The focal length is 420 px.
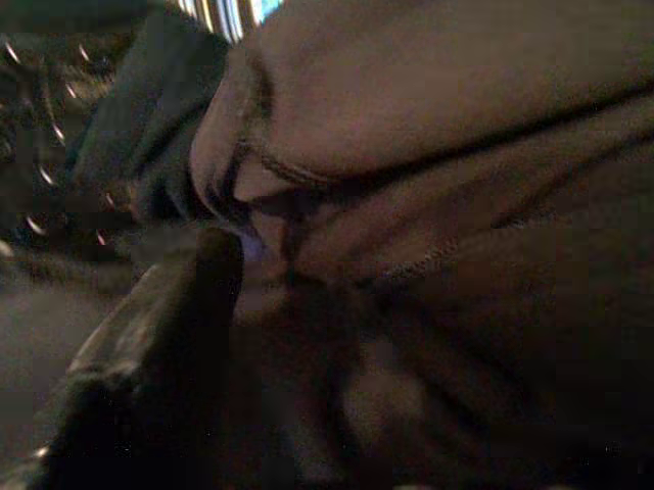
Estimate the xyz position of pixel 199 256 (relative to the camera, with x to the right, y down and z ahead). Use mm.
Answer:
(-24, 3, 77)

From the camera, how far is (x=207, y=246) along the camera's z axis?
0.08 metres

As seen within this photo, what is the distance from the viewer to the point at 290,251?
0.11m

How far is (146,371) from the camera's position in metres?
0.06

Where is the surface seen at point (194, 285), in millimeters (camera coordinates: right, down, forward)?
(-23, 8, 71)

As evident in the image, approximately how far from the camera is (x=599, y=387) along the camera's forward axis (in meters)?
0.07

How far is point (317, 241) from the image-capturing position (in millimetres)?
102

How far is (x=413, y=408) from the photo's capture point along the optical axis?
8.8cm

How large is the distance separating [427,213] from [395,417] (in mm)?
44

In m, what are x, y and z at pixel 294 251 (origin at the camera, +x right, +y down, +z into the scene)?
(-0.008, 0.003, 0.109)

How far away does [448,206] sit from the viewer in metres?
0.08

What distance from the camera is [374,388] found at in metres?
0.09

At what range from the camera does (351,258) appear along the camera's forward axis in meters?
0.10
